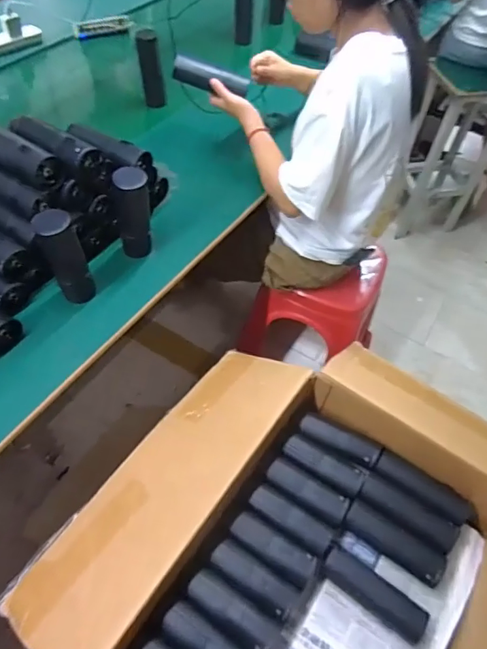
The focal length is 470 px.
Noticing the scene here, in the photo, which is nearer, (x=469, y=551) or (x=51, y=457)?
(x=469, y=551)

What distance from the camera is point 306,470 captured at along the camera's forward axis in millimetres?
808

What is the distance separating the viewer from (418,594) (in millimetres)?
750

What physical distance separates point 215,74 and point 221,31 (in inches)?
23.62

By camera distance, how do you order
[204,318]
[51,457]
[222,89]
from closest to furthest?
[222,89], [51,457], [204,318]

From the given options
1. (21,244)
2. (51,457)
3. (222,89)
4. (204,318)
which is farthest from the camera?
(204,318)

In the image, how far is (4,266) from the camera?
27.83 inches

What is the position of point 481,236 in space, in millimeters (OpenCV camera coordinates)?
(982, -364, 1969)

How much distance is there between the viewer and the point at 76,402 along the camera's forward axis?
1.43 meters

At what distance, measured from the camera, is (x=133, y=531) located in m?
0.70

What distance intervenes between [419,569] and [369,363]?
13.74 inches

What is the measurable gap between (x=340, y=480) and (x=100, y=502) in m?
0.39

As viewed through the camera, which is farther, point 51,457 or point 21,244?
point 51,457

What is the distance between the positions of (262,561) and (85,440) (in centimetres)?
84.6

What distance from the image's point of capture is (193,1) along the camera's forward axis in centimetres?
141.7

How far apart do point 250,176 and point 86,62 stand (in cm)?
83.8

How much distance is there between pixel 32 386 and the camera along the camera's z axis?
69.7cm

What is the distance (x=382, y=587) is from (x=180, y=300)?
1.10 metres

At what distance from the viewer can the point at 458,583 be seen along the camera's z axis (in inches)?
29.85

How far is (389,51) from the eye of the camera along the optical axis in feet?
2.69

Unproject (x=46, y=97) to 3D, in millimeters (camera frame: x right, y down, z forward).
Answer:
(-630, -726, 1504)

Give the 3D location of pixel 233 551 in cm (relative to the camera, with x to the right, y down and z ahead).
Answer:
(-1.6, 35.1, 72.8)

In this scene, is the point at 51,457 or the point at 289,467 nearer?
the point at 289,467
